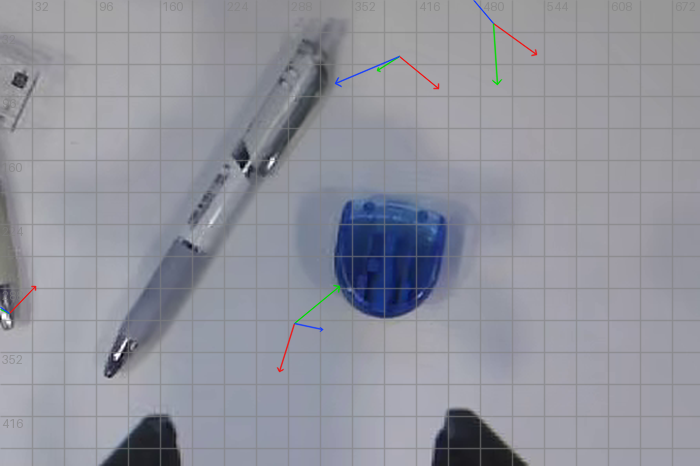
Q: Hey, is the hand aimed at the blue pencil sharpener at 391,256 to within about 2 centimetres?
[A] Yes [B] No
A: B
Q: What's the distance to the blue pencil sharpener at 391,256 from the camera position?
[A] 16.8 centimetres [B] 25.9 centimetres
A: B
